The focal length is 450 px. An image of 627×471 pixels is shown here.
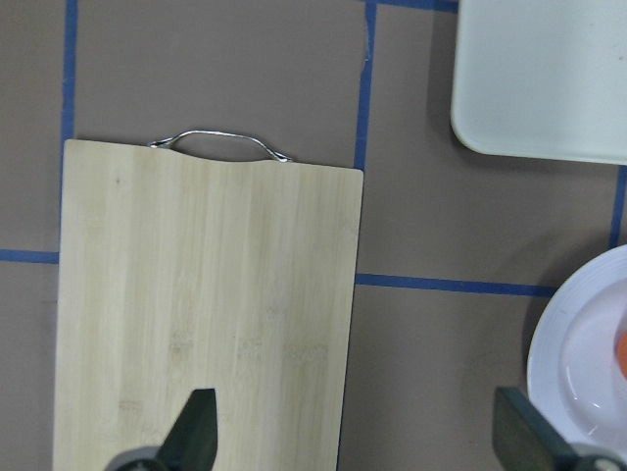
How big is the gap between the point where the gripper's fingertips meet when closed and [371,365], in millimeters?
256

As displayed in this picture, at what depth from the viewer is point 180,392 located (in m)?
0.39

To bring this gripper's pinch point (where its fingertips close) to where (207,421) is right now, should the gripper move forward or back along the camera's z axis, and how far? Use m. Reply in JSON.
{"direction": "back", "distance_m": 0.025}

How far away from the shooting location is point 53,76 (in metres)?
0.36

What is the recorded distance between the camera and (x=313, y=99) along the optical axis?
38.3 cm

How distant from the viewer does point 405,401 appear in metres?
0.41

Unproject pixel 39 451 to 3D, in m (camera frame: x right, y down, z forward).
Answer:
(-0.240, 0.186, 0.393)

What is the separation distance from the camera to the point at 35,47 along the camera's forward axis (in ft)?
1.19

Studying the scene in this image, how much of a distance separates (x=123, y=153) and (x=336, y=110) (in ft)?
0.58

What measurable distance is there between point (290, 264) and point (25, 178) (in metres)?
0.23

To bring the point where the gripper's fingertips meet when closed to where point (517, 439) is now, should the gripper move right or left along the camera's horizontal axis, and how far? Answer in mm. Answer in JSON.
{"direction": "right", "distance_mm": 45}

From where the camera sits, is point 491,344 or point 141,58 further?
point 491,344

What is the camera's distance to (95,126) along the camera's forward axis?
1.216 feet

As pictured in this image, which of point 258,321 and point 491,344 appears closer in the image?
point 258,321

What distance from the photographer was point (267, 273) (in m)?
0.38

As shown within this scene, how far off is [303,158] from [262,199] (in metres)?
0.05

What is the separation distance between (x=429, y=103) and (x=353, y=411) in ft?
0.92

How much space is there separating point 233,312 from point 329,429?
0.14 m

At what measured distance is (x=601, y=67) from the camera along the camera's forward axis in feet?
1.30

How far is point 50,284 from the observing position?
380 mm

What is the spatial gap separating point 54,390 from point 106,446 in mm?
66

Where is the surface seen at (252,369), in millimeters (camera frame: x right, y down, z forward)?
(-55, 113, 390)

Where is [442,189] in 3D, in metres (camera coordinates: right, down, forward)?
(0.110, -0.042, 0.398)

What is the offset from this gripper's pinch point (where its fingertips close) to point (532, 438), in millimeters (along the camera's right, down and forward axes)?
(44, -5, -41)

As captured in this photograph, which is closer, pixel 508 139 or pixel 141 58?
pixel 141 58
